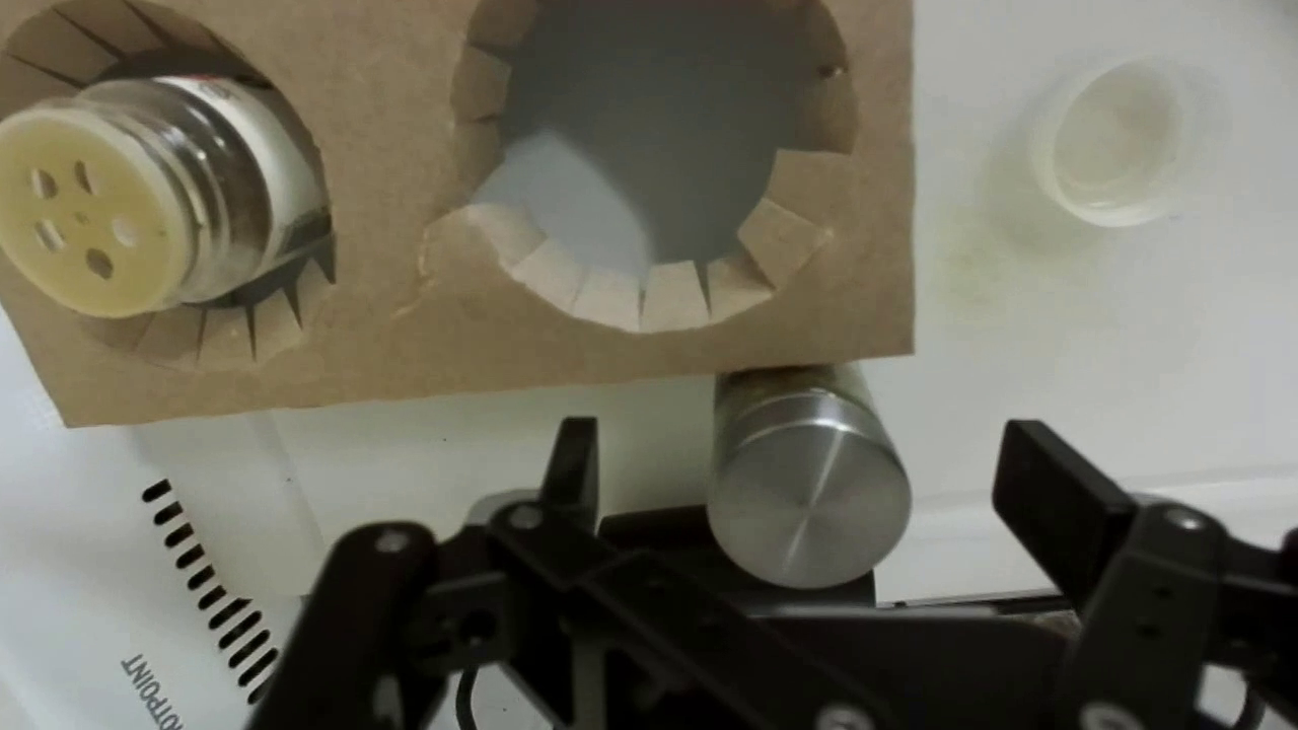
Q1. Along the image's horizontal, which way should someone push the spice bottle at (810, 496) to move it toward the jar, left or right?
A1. Left.

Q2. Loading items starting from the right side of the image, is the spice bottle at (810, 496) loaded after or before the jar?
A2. Before.

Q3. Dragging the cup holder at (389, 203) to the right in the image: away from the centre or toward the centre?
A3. Toward the centre.

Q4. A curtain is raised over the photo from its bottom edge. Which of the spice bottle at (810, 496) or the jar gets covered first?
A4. The spice bottle.

